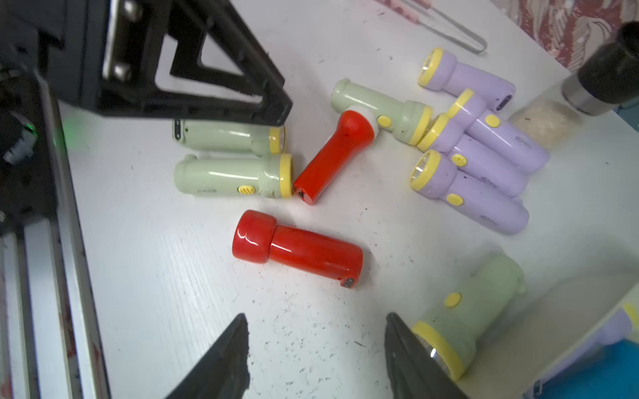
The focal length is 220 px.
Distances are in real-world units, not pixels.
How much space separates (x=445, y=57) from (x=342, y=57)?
142 mm

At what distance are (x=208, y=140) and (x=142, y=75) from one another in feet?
0.547

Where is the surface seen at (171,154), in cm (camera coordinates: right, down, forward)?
(-17.7, -4.9, 27.2)

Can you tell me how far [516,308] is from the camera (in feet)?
0.765

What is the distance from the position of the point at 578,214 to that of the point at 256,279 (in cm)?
39.2

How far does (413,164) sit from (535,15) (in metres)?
0.399

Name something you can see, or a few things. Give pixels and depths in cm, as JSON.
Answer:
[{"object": "pale green flashlight", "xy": [463, 311], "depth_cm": 19.7}, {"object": "box wall", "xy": [553, 311], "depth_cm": 19.8}]

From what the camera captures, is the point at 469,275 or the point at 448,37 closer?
the point at 469,275

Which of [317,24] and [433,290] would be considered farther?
[317,24]

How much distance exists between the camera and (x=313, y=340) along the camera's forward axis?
0.213m

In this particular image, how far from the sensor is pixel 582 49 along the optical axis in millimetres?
370

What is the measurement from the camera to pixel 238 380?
0.274 feet

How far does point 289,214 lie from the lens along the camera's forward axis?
0.836ft

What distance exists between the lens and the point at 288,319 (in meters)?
0.218

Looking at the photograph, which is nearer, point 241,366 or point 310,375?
point 241,366

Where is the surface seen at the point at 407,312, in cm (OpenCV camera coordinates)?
(9.1, 10.9, 22.6)

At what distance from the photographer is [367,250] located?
0.246 metres

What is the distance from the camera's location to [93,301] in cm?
21.5
